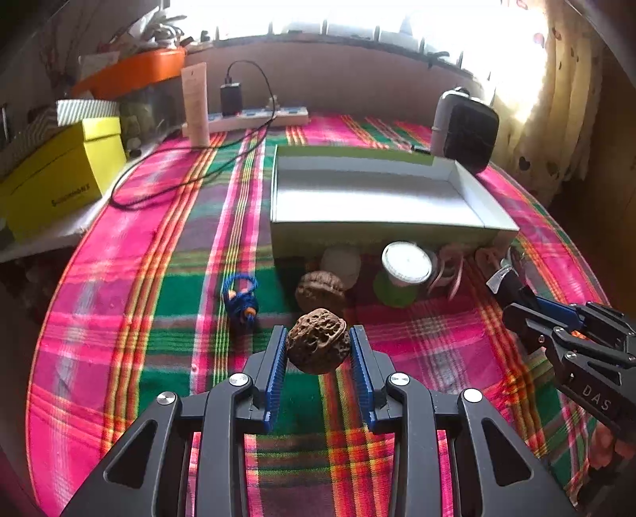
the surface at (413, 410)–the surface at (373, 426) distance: 0.5 inches
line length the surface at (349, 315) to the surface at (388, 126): 19.8 inches
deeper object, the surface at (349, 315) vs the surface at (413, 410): the surface at (349, 315)
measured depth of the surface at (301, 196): 9.4 inches
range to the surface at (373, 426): 2.5 inches
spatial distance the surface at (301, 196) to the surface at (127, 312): 7.5 inches
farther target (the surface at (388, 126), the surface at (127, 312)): the surface at (388, 126)
